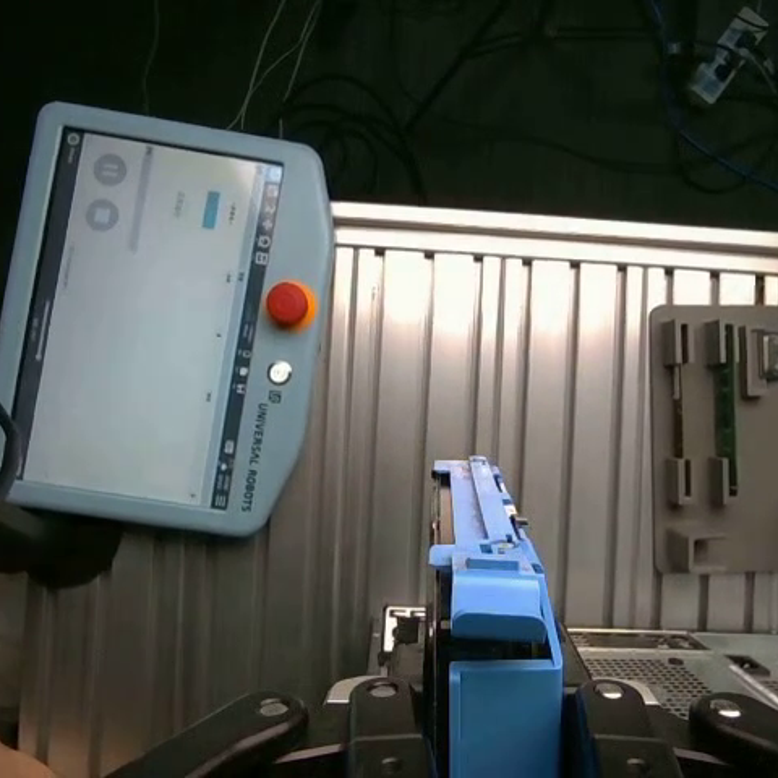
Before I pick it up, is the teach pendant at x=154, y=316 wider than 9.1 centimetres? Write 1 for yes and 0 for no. 1
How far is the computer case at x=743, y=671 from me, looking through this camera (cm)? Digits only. 42.8
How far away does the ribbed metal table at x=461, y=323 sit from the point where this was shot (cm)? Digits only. 51.5
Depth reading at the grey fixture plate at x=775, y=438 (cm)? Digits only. 52.1
